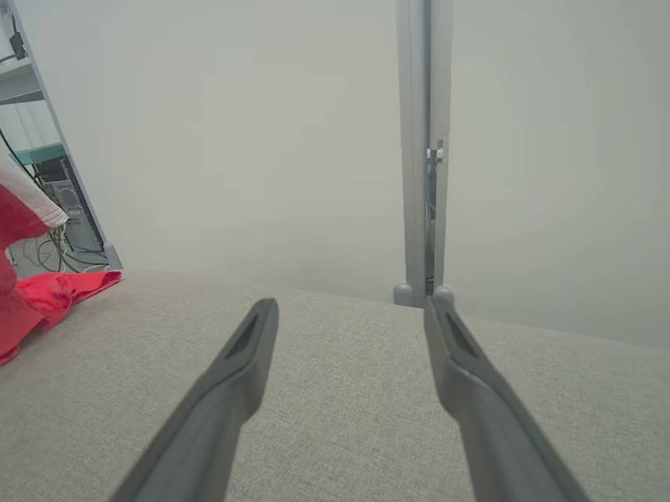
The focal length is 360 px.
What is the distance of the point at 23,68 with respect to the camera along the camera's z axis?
891 mm

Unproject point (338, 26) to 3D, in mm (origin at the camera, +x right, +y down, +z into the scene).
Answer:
(5, -338, 538)

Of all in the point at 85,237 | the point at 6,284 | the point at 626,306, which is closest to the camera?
the point at 6,284

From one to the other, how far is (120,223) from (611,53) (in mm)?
1131

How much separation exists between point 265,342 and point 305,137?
0.60 metres

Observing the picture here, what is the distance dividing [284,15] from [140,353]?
1.743ft

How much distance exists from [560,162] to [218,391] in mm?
549

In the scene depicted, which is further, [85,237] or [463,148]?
[85,237]

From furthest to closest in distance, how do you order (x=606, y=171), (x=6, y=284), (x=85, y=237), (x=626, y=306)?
(x=85, y=237) > (x=626, y=306) > (x=606, y=171) > (x=6, y=284)

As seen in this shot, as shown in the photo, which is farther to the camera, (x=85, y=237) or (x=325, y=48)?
(x=85, y=237)

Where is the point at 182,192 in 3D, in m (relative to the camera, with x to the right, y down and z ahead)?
(-0.357, -0.134, 0.853)

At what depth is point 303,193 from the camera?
27.45 inches

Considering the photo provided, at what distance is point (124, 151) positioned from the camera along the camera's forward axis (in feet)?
2.90

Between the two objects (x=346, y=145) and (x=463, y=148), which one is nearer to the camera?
(x=463, y=148)

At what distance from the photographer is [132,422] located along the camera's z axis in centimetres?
27.1

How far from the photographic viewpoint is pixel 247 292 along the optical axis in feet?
1.53

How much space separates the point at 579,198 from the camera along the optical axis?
49.0 centimetres

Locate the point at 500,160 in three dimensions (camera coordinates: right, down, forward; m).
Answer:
(0.241, -0.131, 0.521)

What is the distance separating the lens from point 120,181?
3.098 feet

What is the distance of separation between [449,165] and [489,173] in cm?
6.0

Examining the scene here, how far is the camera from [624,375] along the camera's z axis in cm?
27.5

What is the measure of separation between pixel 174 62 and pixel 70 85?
0.37m

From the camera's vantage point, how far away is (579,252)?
20.45 inches
